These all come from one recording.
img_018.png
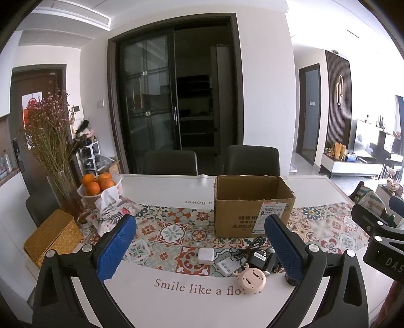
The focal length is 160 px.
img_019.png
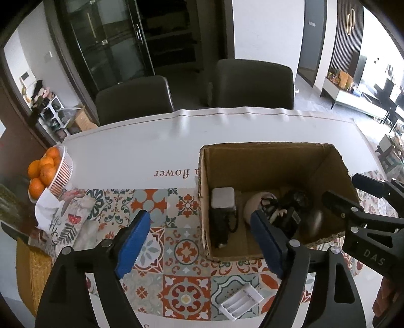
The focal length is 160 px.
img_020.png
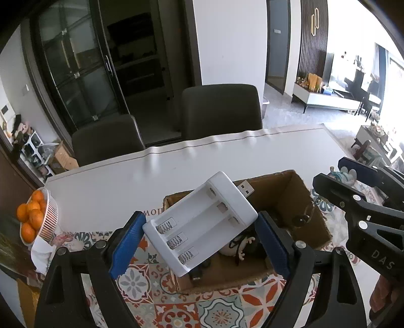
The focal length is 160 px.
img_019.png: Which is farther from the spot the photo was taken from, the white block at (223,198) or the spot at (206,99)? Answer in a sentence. Of the pair the white block at (223,198) and the spot at (206,99), the one farther out is the spot at (206,99).
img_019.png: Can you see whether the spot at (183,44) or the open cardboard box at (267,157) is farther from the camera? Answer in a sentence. From the camera's viewpoint, the farther of the spot at (183,44) and the open cardboard box at (267,157) is the spot at (183,44).
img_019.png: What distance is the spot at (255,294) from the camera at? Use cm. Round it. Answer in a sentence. Looking through the camera, the spot at (255,294) is about 20 centimeters away.
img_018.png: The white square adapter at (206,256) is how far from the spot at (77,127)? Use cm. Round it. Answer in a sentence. Between the spot at (77,127) and the white square adapter at (206,256), the distance is 230 centimeters.
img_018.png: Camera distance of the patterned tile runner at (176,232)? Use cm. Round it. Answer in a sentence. The camera is separated from the patterned tile runner at (176,232) by 51 centimeters.
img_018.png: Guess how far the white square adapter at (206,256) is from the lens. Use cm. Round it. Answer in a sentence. Seen from the camera, the white square adapter at (206,256) lies at a depth of 38 centimeters.
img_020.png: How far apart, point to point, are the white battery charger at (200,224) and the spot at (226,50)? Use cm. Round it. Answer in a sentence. From the white battery charger at (200,224) to the spot at (226,50) it is 132 centimeters.
